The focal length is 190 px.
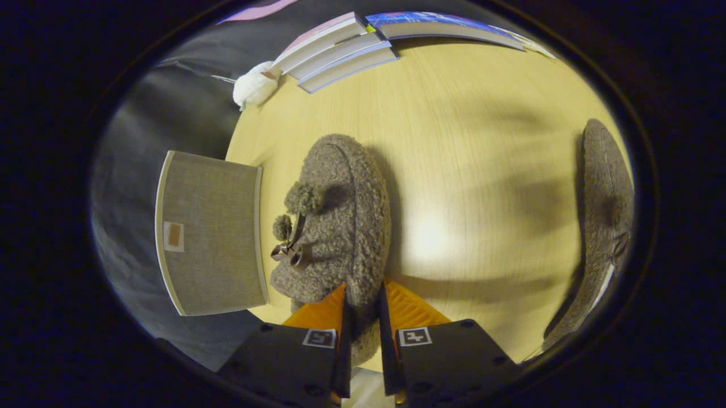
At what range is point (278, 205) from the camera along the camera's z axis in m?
0.246

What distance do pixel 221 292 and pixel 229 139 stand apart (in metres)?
0.694

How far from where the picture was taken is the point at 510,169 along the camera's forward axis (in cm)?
12.1

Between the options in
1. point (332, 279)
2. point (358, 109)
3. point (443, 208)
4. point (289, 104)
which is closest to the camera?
point (332, 279)

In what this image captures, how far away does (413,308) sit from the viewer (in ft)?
0.306

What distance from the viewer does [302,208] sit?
0.385ft

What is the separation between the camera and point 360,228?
0.121 meters

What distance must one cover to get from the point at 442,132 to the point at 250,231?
1.014 ft

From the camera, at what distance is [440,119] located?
152 mm

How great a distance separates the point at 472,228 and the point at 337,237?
107 millimetres

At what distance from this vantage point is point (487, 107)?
0.420 feet

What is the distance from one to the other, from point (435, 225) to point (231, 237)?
0.910 ft

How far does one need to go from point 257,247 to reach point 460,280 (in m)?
0.292

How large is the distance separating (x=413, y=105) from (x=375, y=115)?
0.046 m

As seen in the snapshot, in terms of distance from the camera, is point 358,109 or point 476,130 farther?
point 358,109

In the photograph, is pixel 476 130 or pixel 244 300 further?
pixel 244 300

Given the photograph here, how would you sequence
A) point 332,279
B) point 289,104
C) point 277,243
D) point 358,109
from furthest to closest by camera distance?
point 289,104, point 277,243, point 358,109, point 332,279

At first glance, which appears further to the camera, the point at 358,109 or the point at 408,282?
the point at 358,109

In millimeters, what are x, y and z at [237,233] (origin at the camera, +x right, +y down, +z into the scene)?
(-203, 39, 237)

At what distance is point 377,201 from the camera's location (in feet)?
0.417

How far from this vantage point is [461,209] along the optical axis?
0.140 meters

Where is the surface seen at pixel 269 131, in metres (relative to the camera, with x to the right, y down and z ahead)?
(-0.194, -0.179, 0.297)

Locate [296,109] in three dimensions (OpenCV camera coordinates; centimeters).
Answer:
(-12.6, -20.4, 26.3)
